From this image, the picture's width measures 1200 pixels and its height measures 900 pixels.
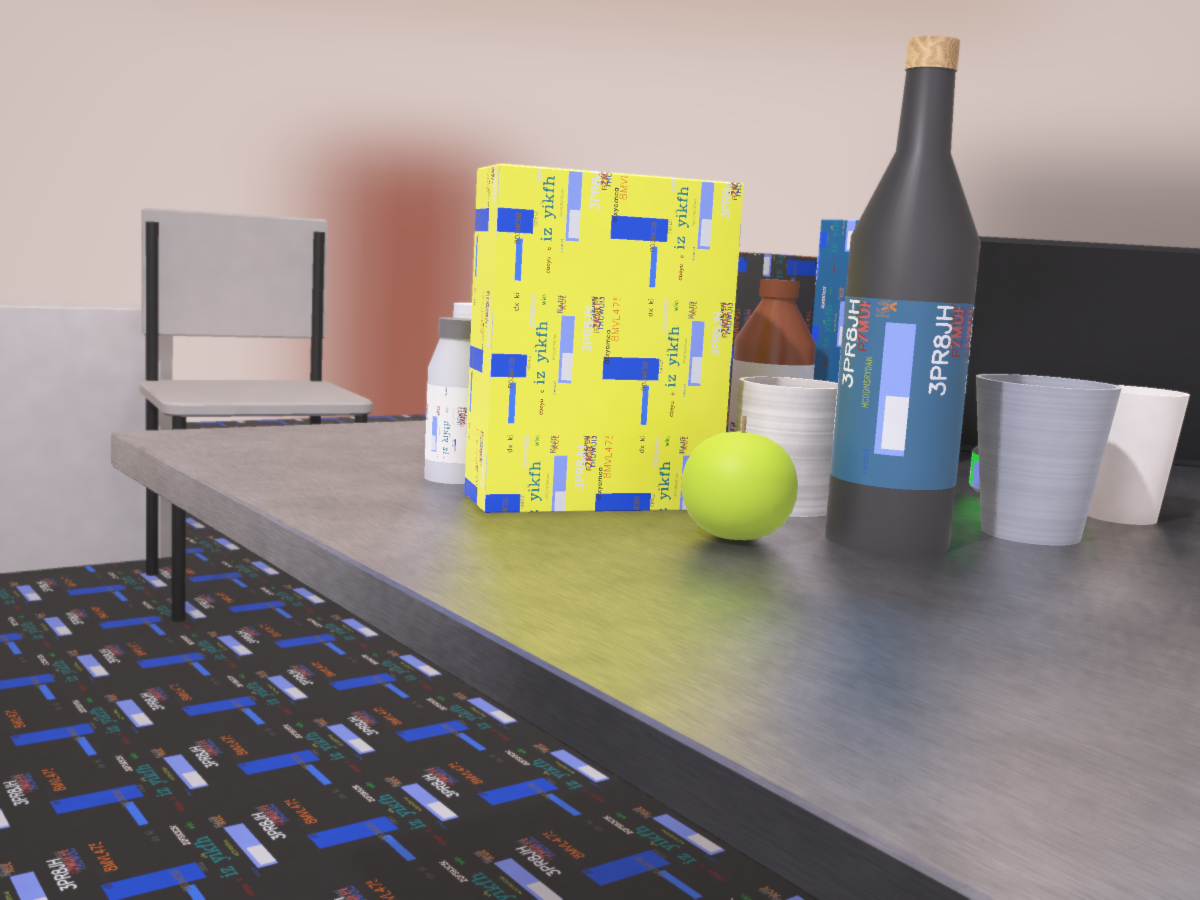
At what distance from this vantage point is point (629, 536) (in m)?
0.741

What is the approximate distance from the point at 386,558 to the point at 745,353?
0.382 metres

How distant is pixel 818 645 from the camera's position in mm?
547

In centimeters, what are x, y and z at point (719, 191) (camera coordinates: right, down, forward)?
(7.7, -16.8, 79.8)

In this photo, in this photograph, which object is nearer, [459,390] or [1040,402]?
[1040,402]

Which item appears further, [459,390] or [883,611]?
[459,390]

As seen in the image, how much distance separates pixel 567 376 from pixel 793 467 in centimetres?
15.6

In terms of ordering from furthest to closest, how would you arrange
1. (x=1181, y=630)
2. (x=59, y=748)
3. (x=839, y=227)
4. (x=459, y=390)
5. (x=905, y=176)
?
(x=59, y=748) → (x=839, y=227) → (x=459, y=390) → (x=905, y=176) → (x=1181, y=630)

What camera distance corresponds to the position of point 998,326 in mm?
1091

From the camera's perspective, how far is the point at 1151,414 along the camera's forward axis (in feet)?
2.778

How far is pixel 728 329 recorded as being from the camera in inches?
32.12

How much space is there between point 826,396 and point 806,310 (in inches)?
10.60

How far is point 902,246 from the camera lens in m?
0.706

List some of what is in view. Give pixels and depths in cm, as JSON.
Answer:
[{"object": "cup", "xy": [1040, 454], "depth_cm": 76.9}]

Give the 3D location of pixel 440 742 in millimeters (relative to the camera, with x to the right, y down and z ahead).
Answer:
(-261, 479, 2014)

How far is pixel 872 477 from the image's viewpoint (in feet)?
2.393

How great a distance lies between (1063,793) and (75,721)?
1.931 m

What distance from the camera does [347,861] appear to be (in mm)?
1610
